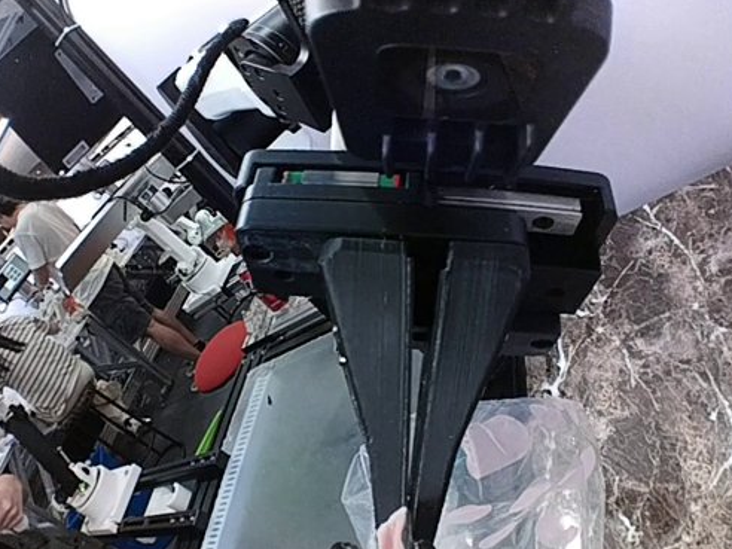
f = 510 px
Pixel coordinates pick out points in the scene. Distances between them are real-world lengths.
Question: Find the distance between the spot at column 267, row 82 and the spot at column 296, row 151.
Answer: My estimate is 11.5 centimetres.

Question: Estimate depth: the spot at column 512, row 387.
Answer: Roughly 51.1 centimetres.

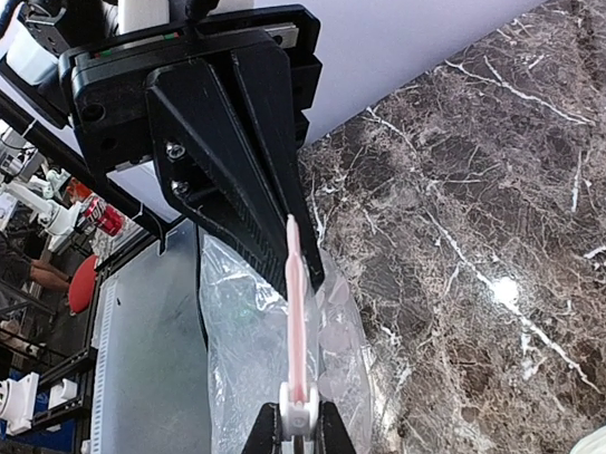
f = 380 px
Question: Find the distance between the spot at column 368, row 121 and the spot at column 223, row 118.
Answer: My estimate is 53.3 centimetres.

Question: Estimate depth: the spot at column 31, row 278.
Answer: Roughly 258.7 centimetres.

